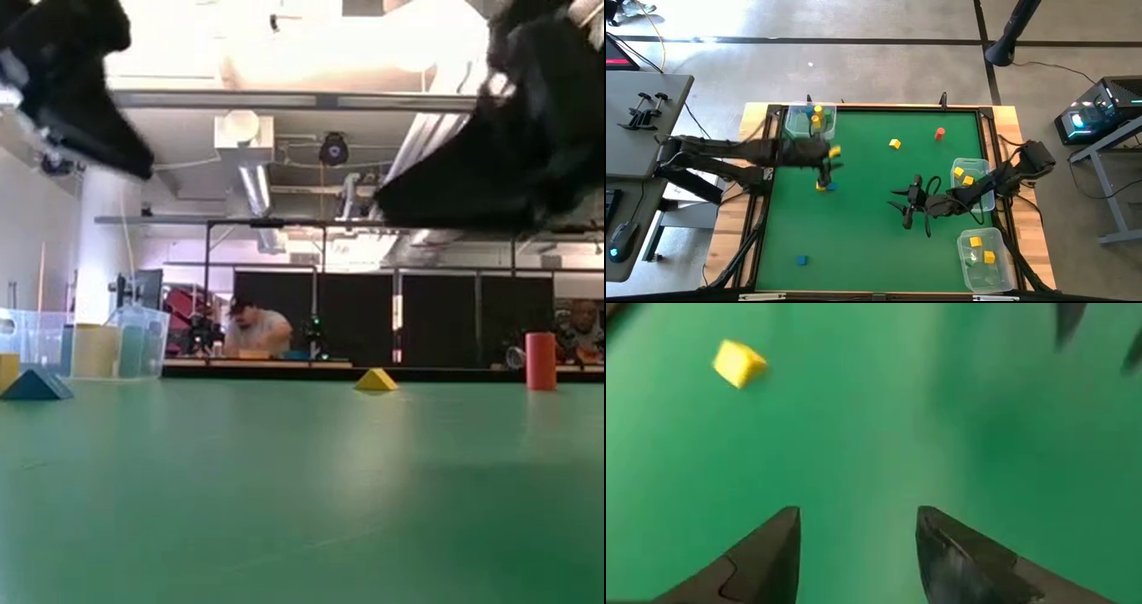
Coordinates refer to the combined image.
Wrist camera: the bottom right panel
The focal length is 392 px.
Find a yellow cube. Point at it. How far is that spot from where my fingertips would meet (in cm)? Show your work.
Where the fingertips would meet: at (862, 526), depth ≈ 11.0 cm
Yellow cube: at (740, 362), depth ≈ 35.9 cm
Forward = object depth − fingertip depth = 35.9 − 11.0 = 24.9 cm
Right of the fingertips ≈ -9.0 cm
Down from the fingertips ≈ -10.7 cm
Distance = √(forward² + right² + down²) = √(24.9² + (-9.0)² + (-10.7)²) = 28.6 cm
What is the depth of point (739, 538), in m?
0.287
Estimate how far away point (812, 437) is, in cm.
33.3
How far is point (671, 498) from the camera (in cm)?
30.5
